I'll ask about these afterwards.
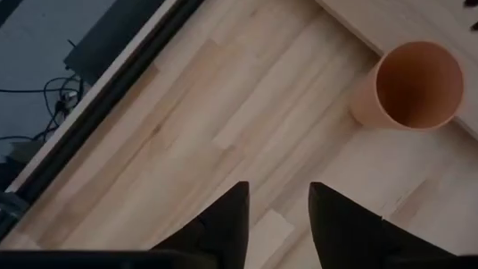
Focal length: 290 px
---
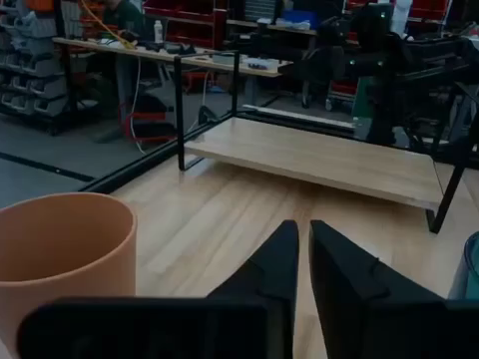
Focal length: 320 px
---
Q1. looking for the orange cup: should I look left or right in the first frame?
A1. Right

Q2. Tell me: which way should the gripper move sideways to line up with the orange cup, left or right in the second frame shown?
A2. Left

